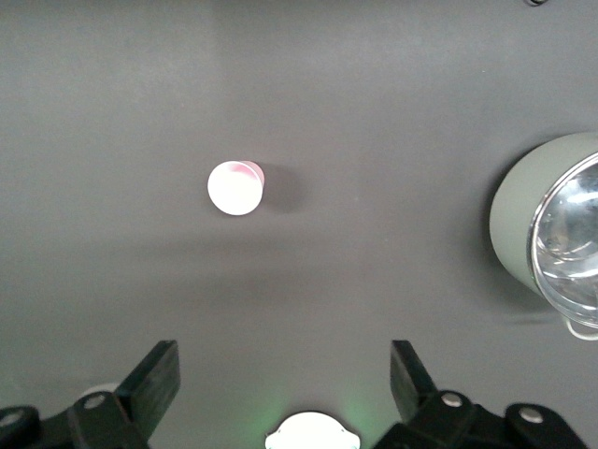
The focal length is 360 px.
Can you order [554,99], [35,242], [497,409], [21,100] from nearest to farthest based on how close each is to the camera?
1. [554,99]
2. [21,100]
3. [35,242]
4. [497,409]

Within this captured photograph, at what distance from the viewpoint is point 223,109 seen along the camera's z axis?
55.6 centimetres

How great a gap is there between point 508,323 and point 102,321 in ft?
2.43

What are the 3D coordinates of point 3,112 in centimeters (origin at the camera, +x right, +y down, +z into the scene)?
(-47.8, -18.1, 57.5)

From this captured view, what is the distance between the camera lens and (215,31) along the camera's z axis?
52.5 cm

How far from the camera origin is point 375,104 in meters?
0.54

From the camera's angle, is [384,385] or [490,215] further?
[384,385]

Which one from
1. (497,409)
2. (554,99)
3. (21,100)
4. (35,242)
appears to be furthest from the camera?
(497,409)

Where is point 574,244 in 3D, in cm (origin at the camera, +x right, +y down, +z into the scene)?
(41.8, 2.9, 54.9)

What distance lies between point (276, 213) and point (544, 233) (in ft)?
1.37

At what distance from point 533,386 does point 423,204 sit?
41.5 cm

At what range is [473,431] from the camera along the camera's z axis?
0.312 ft

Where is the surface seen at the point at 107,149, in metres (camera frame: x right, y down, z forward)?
(-0.314, -0.124, 0.583)

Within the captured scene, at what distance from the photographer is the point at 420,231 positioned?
59.3 centimetres

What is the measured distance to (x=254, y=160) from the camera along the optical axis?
0.58m

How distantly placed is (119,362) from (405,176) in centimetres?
63.7

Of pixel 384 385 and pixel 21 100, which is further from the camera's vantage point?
pixel 384 385

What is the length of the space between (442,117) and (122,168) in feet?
1.68

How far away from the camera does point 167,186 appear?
0.59 meters

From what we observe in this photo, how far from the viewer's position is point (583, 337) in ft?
1.79

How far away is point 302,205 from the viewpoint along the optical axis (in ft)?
1.94

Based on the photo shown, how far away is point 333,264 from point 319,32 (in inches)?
14.15

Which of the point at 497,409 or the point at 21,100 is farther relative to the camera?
the point at 497,409
